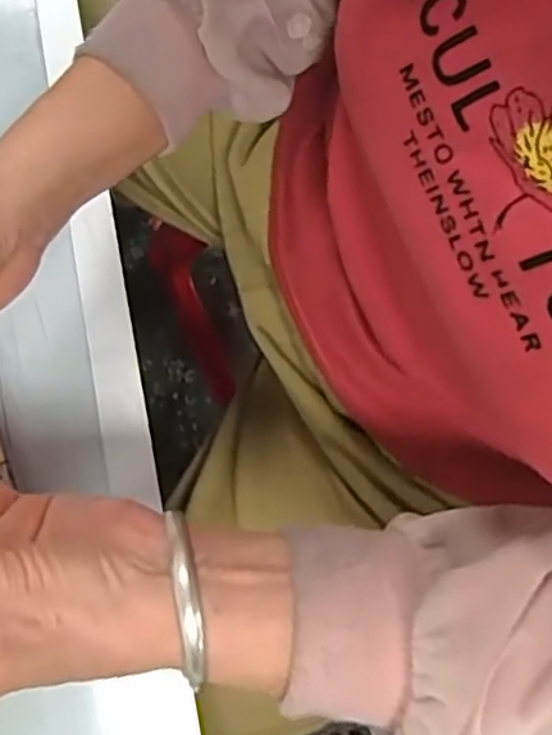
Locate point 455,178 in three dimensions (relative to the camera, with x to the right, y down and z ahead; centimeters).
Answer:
(5.9, -6.5, 25.9)

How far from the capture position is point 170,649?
28.9cm

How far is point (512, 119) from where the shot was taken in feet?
0.774

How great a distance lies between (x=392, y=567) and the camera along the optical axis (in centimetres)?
31.4

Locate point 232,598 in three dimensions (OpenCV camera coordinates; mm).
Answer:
(-18, 77, 297)

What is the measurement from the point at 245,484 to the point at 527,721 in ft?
0.824

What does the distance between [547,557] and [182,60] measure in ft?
0.765

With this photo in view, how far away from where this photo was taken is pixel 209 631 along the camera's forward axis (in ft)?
0.965

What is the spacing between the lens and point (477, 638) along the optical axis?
11.45 inches

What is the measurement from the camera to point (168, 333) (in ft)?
3.384

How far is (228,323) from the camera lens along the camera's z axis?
1.042m

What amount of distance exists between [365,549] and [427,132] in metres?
0.158

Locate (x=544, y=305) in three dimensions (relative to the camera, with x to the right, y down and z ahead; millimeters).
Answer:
(80, -22, 251)

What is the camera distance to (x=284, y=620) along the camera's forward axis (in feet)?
0.979

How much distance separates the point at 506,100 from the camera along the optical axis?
9.23 inches
